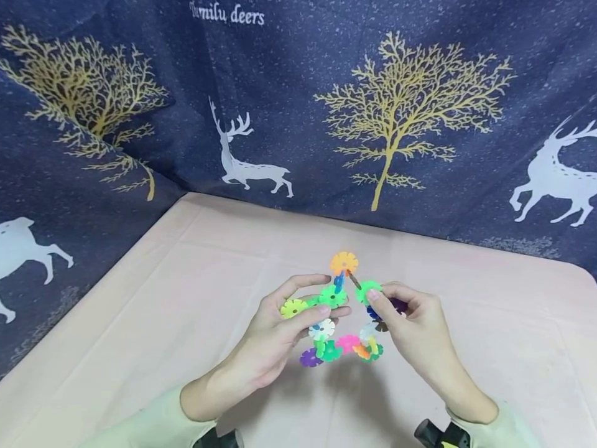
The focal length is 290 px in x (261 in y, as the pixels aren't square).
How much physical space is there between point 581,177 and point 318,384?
0.606m

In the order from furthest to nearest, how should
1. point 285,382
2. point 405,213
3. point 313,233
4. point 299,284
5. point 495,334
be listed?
point 313,233 > point 405,213 > point 495,334 > point 285,382 > point 299,284

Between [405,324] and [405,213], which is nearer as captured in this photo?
[405,324]

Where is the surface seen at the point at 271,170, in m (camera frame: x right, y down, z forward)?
(-0.054, -0.121, 0.603)

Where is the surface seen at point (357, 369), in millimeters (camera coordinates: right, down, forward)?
(96, 262, 465)

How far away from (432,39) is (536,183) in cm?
37.1

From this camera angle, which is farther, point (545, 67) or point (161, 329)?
point (161, 329)

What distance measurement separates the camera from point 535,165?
50.1cm

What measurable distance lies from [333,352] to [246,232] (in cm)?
40.3

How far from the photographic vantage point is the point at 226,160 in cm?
60.1

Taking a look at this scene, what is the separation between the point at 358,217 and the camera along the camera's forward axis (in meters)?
0.665

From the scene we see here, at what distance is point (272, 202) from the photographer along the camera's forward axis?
0.730 m

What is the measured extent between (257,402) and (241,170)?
0.448 metres

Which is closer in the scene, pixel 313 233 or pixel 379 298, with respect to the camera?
pixel 379 298

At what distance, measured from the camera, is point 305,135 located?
509 mm

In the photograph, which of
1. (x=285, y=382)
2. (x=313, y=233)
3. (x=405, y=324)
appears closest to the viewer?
(x=405, y=324)

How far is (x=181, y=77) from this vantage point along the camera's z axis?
557mm

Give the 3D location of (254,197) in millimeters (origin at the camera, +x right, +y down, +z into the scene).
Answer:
(-109, -73, 738)

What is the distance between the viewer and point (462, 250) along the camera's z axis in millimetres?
650

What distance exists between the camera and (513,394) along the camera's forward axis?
0.436 m

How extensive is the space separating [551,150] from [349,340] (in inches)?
19.75

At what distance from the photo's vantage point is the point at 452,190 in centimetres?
53.9

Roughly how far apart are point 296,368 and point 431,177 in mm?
433
